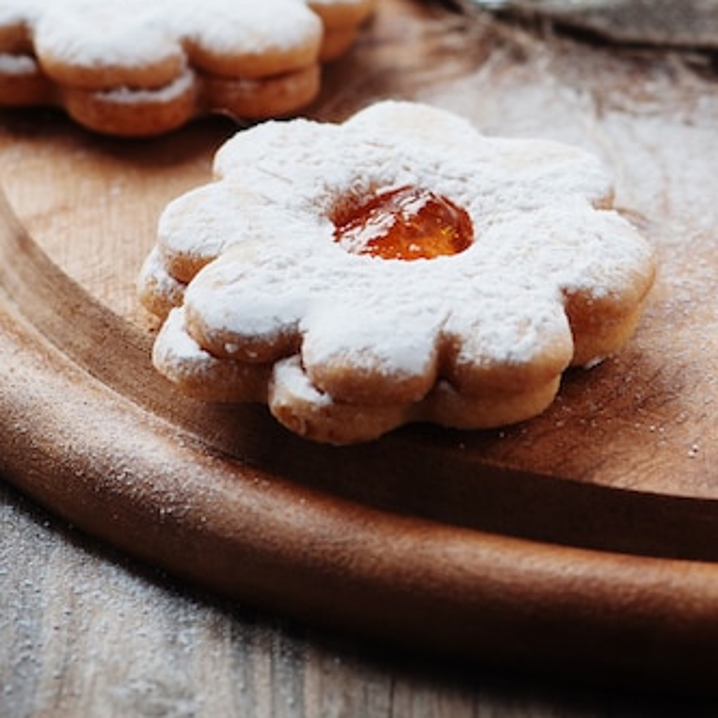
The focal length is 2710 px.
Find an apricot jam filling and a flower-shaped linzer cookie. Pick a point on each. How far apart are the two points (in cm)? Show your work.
Apricot jam filling: pixel (405, 225), depth ≈ 37.8 cm
Flower-shaped linzer cookie: pixel (392, 275), depth ≈ 36.4 cm
Difference across the image ≈ 0.6 cm
Depth difference = 37.8 − 36.4 = 1.4 cm
Distance = √(difference across the image² + depth difference²) = √(0.6² + 1.4²) = 1.5 cm
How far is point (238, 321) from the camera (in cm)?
35.7
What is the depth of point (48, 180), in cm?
41.5
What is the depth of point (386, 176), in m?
0.39
